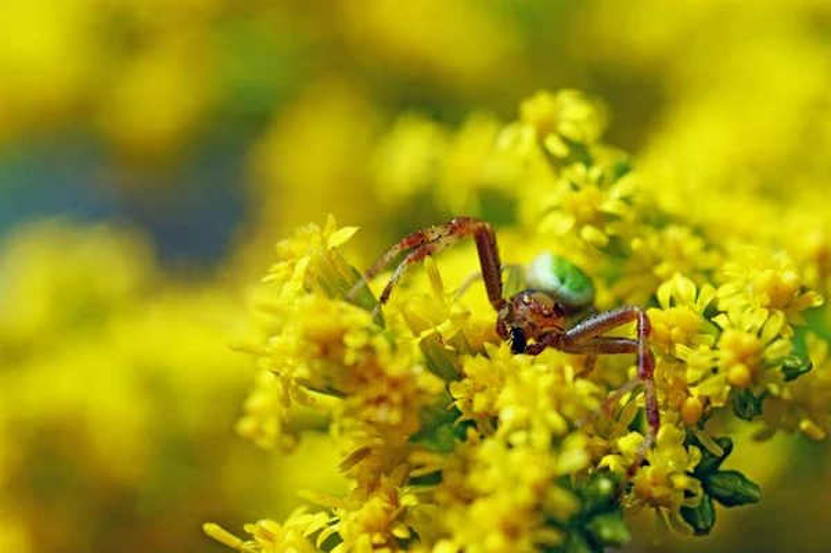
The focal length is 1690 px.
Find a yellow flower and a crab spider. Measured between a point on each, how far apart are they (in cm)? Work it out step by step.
Yellow flower: pixel (524, 395), depth ≈ 6.8 cm
Crab spider: pixel (538, 306), depth ≈ 7.6 cm
Difference across the image ≈ 0.4 cm
Depth difference = 7.6 - 6.8 = 0.8 cm
Distance = √(difference across the image² + depth difference²) = √(0.4² + 0.8²) = 0.9 cm
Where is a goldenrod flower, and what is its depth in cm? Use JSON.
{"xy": [662, 474], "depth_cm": 6.9}
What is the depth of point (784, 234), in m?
0.084
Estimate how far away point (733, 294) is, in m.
0.074
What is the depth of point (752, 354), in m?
0.071
